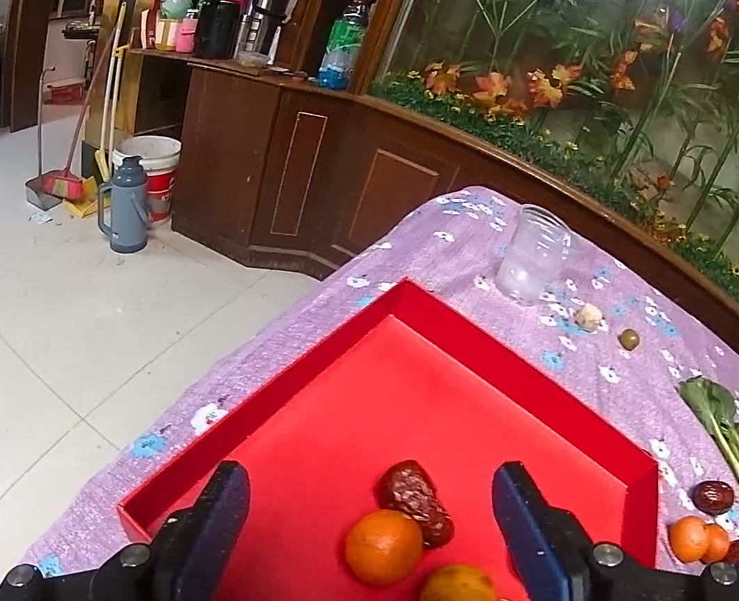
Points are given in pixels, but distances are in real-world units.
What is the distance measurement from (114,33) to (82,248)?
954 millimetres

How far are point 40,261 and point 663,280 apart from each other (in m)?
2.240

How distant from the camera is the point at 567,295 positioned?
49.0 cm

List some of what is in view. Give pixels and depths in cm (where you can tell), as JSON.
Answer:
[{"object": "small nut", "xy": [628, 340], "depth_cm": 43.4}, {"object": "red date", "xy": [414, 500], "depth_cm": 17.3}, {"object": "clear plastic cup", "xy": [534, 264]}, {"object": "red tray", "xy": [262, 413], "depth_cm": 19.6}, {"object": "orange", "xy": [384, 546], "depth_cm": 14.6}]

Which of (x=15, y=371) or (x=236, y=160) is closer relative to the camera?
(x=15, y=371)

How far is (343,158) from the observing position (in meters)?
1.452

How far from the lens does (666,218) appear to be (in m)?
1.167

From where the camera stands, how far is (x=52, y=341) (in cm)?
105.8

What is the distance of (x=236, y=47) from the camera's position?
134.6 cm

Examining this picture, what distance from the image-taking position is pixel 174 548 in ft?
0.223

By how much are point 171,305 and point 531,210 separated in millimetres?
1249

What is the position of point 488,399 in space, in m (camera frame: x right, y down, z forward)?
(0.081, 0.066, 0.278)

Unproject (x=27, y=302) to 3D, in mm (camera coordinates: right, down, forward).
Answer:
(-1174, -36, 1133)

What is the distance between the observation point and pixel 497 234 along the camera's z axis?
54.9 centimetres

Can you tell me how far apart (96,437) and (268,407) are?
0.989 meters

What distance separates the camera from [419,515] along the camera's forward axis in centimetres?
17.0

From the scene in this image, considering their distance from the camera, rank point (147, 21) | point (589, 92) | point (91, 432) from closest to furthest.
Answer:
point (91, 432), point (589, 92), point (147, 21)

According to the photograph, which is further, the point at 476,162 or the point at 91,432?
the point at 476,162
